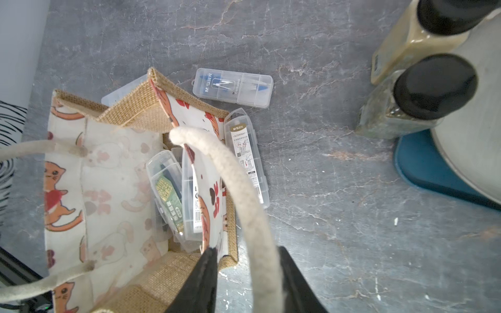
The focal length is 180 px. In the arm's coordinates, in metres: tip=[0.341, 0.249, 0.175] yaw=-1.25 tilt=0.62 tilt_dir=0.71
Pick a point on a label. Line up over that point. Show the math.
Label: at (242, 149)
Spot straight below the gripper: (276, 206)
Offset right in the picture ≈ -0.047 m
Offset up in the picture ≈ 0.077 m
Picture right, in the arm's axes = (cos(yaw), sin(yaw)) = (cos(-1.25), sin(-1.25)) = (0.315, -0.949)
Picture up, in the arm's axes = (-sin(yaw), cos(yaw)) = (0.949, 0.315)
Move = offset right · picture right + offset up · picture up = -0.047 · (0.315, -0.949) + 0.077 · (0.949, 0.315) = (0.058, 0.069) m
New position = tip + move = (0.341, 0.249) + (0.058, 0.069) = (0.399, 0.318) m
Length of the move = √(0.058² + 0.069²) = 0.090 m
Lined up already (within 0.02 m)? 0.090 ≥ 0.02, so no
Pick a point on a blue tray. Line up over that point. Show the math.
Blue tray: at (421, 166)
Spot straight below the gripper: (276, 206)
Offset right in the picture ≈ 0.170 m
Offset up in the picture ≈ 0.052 m
Picture right, in the arm's axes = (cos(yaw), sin(yaw)) = (cos(-1.25), sin(-1.25)) = (0.315, -0.949)
Picture up, in the arm's axes = (-sin(yaw), cos(yaw)) = (0.949, 0.315)
Move = offset right · picture right + offset up · picture up = 0.170 · (0.315, -0.949) + 0.052 · (0.949, 0.315) = (0.103, -0.145) m
New position = tip + move = (0.341, 0.249) + (0.103, -0.145) = (0.444, 0.104) m
Length of the move = √(0.103² + (-0.145)²) = 0.178 m
Lined up already (within 0.02 m)? 0.178 ≥ 0.02, so no
